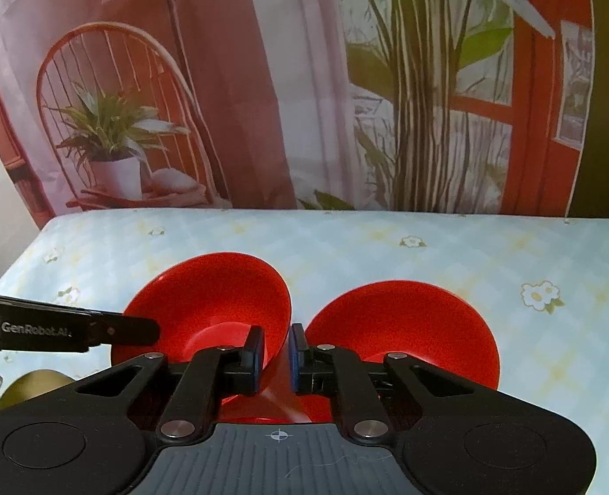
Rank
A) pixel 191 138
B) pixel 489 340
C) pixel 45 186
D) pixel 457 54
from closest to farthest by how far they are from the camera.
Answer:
pixel 489 340, pixel 457 54, pixel 191 138, pixel 45 186

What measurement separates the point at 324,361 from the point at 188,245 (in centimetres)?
31.1

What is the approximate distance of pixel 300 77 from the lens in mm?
354

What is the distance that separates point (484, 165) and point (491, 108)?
0.071m

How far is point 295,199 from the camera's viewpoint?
0.481 metres

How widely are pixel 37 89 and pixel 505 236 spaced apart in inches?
31.98

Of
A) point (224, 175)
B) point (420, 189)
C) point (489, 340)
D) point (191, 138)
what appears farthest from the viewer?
point (224, 175)

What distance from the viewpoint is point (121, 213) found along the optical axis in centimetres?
47.4

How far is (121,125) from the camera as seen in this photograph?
457mm

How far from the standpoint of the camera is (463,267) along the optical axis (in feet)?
0.933

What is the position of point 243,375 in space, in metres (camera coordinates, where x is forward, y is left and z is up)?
(0.089, 0.017, -0.037)

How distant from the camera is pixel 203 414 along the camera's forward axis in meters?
0.059

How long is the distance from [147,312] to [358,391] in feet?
0.537

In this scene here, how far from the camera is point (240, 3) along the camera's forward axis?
29.9cm

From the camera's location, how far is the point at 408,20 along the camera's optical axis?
27.1cm

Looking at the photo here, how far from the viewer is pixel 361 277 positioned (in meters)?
0.296

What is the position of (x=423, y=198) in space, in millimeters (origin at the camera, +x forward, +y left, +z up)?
(411, -157, 65)

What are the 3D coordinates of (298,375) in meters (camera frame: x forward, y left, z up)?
(0.094, 0.001, -0.038)

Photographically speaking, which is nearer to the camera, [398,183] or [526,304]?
[526,304]

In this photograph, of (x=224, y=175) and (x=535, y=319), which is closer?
(x=535, y=319)

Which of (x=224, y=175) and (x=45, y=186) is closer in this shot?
(x=224, y=175)

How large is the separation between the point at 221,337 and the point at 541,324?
25.4cm

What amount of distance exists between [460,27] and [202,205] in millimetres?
465
